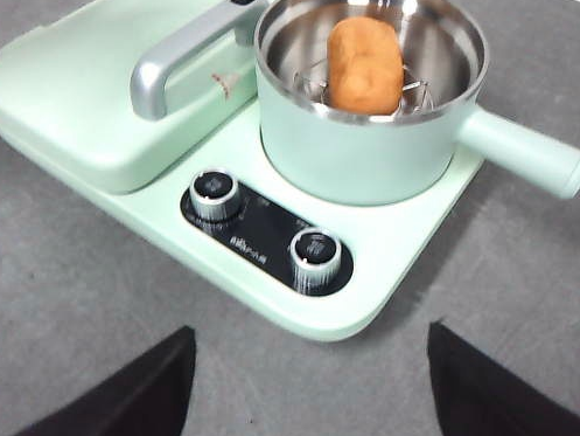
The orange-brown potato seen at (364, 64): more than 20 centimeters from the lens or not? Yes.
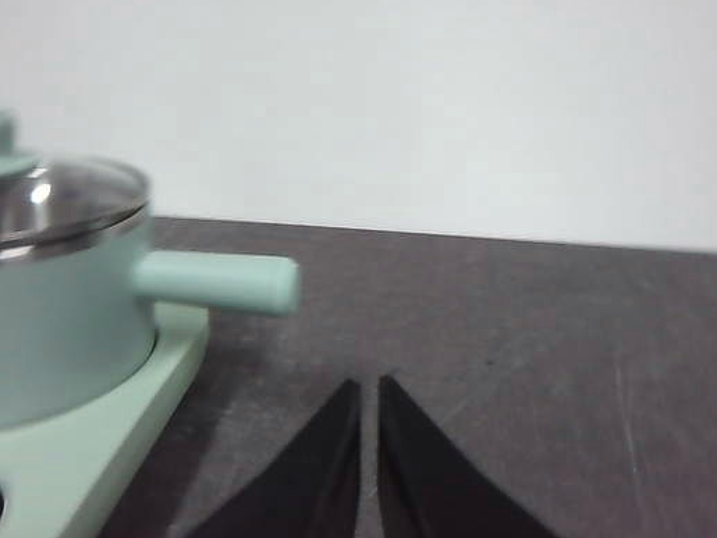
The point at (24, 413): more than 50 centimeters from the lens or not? No.
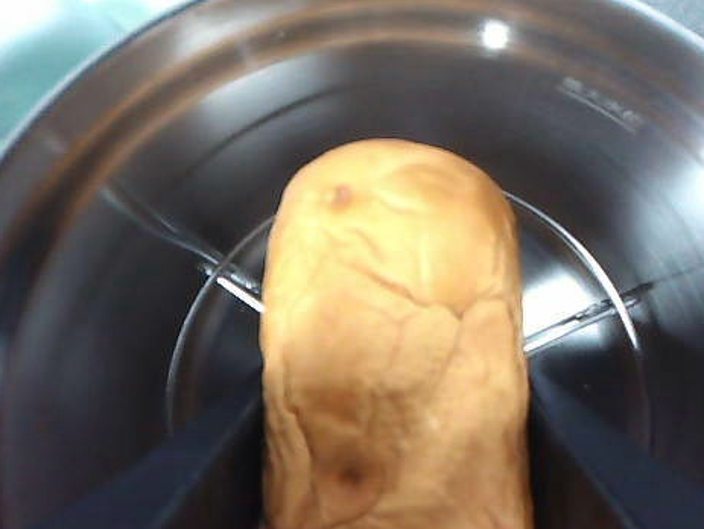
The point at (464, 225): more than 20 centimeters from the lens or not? No.
